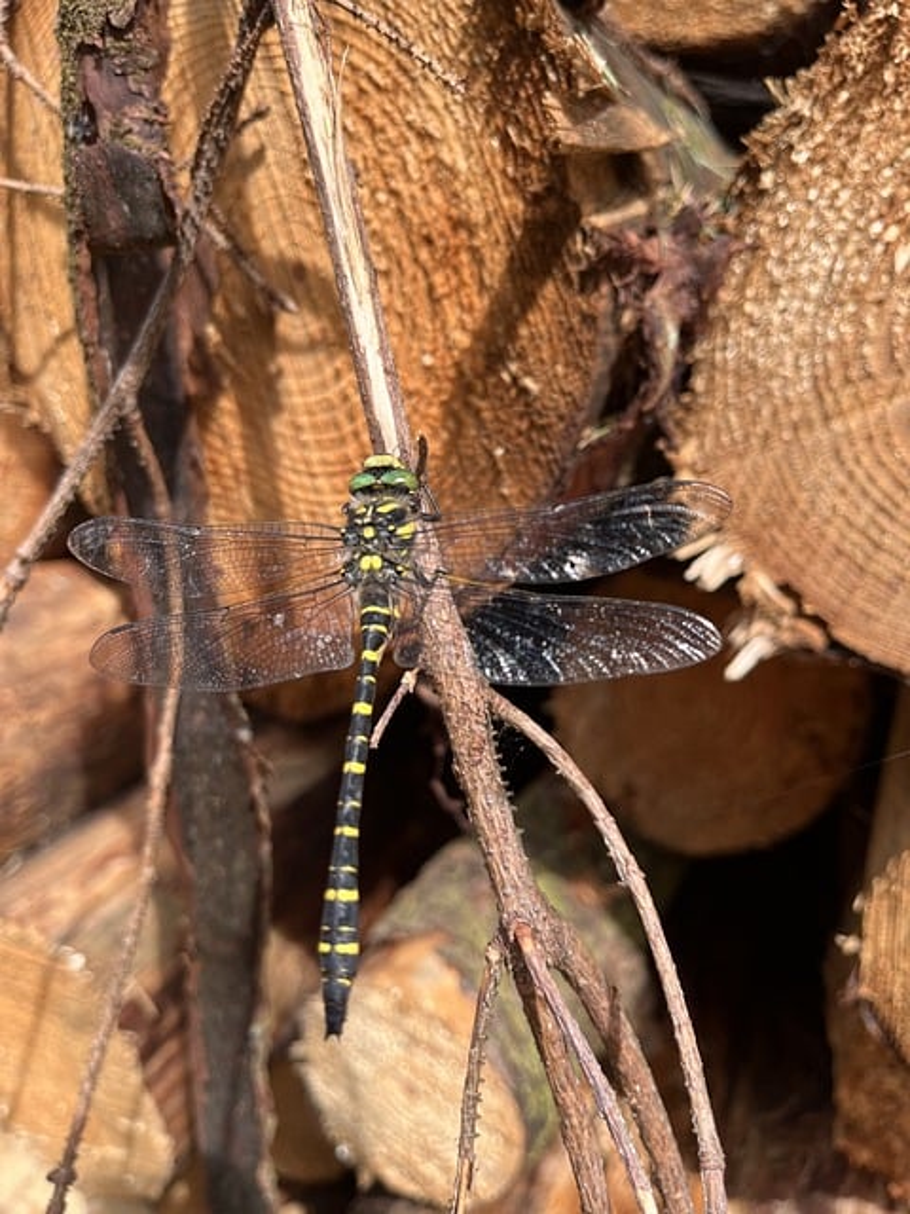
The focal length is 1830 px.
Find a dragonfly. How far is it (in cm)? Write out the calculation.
Position in the image: (382, 607)
Edge pixels: (91, 659), (723, 516)
Size in the image = √((723 − 91)² + (659 − 516)²) = 648 px
True size ≈ 8.7 cm
Depth = focal length × true size ÷ size in the image = 1830 × 8.7 ÷ 648 = 24.6 cm
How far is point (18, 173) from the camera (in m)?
0.253
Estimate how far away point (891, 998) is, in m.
0.232
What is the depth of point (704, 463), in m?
0.231
